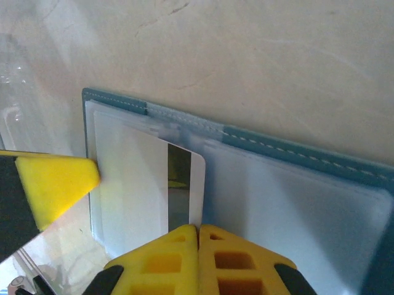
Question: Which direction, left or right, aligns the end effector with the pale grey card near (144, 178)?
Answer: left

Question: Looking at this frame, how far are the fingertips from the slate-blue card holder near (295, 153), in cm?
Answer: 4.9

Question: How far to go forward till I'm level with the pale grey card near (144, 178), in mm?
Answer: 31

